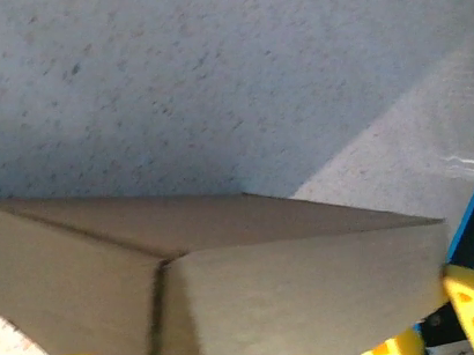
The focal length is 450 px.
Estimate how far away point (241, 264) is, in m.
0.109
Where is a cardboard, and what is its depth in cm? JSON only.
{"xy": [192, 296], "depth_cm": 9.8}
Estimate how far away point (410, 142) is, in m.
0.519
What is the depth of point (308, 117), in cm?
36.4
